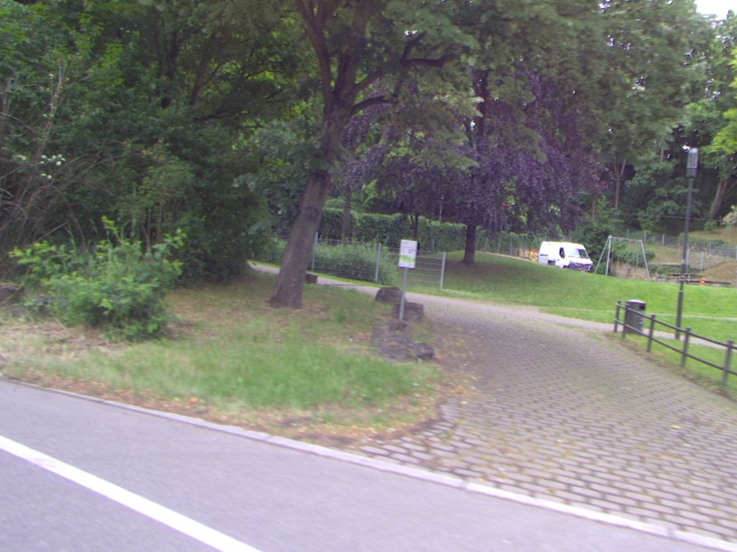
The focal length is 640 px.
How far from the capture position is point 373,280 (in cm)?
2289

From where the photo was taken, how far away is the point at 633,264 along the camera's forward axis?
160ft

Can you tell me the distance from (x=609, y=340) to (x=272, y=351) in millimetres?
8837

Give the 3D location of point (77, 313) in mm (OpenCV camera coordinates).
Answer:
(-3171, 392, 7472)

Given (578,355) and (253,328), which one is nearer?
(253,328)

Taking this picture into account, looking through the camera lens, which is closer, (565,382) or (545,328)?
(565,382)

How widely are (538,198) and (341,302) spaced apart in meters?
13.4

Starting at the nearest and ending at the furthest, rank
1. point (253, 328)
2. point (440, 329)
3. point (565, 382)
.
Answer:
1. point (565, 382)
2. point (253, 328)
3. point (440, 329)

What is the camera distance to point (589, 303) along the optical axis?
2382cm

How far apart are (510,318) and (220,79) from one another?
9165 millimetres

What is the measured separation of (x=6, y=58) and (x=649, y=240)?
4981cm

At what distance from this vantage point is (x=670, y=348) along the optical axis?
13.2 meters

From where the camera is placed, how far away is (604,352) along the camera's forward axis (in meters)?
11.9

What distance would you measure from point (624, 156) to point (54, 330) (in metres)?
8.01

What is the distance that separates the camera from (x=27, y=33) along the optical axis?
12420 millimetres

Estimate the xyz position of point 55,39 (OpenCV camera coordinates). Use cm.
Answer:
(-595, -439, 1291)

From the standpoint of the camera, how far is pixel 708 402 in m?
7.98

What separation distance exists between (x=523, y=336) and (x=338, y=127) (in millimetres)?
5382

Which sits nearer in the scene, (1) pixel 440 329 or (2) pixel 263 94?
(1) pixel 440 329

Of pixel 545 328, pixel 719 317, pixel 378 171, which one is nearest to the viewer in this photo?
pixel 545 328

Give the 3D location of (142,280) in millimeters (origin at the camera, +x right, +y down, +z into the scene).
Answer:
(-2492, 45, 7449)

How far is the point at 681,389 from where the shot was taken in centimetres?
869

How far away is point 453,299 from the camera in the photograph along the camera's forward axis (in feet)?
68.2
